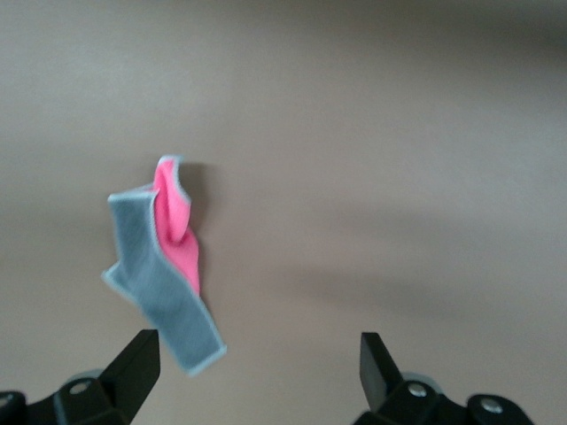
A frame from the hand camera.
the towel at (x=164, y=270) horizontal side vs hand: left
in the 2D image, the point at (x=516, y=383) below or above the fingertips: below
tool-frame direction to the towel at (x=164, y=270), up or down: down
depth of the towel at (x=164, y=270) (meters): 0.400
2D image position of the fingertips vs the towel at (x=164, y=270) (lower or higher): lower
